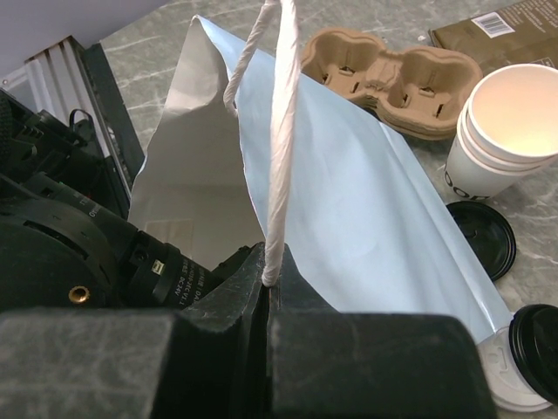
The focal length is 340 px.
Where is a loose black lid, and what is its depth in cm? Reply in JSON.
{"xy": [484, 233], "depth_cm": 37.4}
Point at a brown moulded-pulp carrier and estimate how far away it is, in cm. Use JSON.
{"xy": [384, 75], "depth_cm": 40.2}
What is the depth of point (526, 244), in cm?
37.5
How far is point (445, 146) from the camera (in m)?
0.427
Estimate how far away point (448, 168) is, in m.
0.376
